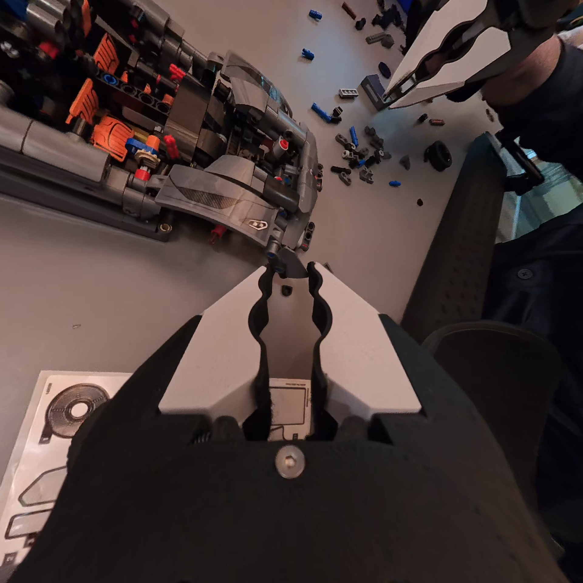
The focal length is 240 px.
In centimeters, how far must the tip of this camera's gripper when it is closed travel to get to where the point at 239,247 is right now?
5.0

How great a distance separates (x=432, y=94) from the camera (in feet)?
0.76

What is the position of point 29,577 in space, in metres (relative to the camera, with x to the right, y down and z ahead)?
(-0.042, 0.046, 0.039)

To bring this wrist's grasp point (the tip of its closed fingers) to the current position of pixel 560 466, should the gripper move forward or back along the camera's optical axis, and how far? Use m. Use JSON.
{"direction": "forward", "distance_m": 0.154}

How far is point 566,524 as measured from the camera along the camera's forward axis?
0.31m

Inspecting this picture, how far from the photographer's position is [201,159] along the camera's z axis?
137mm

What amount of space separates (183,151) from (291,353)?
142 mm

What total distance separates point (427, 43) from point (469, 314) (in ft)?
0.87

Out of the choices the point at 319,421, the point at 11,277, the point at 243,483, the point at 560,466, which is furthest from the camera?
the point at 560,466

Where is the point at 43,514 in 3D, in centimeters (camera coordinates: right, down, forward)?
(-10.5, 9.4, 10.4)

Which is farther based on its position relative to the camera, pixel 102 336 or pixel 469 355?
pixel 469 355

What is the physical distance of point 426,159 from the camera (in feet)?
1.18

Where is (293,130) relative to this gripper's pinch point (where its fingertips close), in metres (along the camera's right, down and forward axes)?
(0.001, -0.090, 0.008)

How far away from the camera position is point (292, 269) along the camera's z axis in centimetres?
14.4

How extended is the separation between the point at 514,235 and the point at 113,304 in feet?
12.03

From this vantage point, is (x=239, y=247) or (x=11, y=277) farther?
(x=239, y=247)

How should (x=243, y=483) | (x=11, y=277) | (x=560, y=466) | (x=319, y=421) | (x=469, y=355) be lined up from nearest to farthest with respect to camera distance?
(x=243, y=483) → (x=11, y=277) → (x=469, y=355) → (x=319, y=421) → (x=560, y=466)

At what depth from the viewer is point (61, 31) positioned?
0.323 feet

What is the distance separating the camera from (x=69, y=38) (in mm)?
104

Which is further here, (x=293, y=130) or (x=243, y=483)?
(x=293, y=130)

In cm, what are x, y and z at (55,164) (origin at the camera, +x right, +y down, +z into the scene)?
(-9.5, -5.1, 9.8)

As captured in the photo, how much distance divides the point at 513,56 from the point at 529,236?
277 millimetres

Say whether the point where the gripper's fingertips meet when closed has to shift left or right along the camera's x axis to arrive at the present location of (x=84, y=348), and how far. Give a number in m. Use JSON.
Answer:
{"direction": "left", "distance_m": 0.104}

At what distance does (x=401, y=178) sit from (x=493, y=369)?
0.25 metres

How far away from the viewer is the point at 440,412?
6.2cm

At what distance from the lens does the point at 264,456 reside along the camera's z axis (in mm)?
50

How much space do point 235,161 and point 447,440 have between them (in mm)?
141
